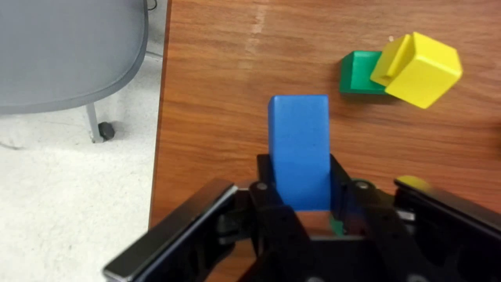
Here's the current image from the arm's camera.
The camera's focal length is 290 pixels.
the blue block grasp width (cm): 3
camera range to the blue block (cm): 15
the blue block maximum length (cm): 6
